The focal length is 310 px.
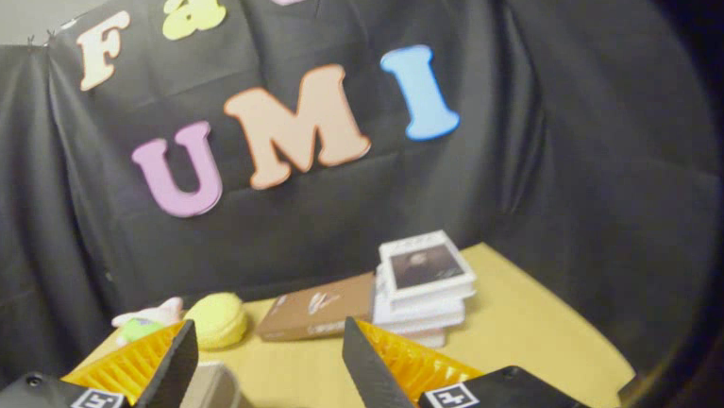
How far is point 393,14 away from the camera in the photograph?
88.6cm

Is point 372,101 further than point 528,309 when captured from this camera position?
Yes

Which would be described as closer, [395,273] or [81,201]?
[395,273]

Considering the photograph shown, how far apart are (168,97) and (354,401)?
3.624ft

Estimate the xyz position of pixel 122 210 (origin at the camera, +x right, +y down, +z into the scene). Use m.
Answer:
(-0.852, 0.026, 0.874)

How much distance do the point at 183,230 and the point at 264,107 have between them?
55.5 cm

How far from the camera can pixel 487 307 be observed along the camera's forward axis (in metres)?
0.611

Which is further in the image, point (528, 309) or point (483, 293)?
point (483, 293)

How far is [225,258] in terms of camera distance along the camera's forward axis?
963 millimetres

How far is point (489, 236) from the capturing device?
3.368 ft

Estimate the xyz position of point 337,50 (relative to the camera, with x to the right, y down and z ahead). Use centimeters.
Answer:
(-4.8, -56.3, 88.8)

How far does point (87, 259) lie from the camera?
79.8 cm

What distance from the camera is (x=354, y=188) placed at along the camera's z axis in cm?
97.6

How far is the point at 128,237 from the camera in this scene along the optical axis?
89.2 centimetres

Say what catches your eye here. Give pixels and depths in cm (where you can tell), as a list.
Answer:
- table (533,326)
- round yellow plush toy (218,319): 59.9 cm
- flat brown cardboard box (316,307): 66.2 cm

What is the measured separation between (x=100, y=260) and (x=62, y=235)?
195 mm

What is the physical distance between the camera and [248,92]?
878 mm

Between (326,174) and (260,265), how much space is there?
414mm
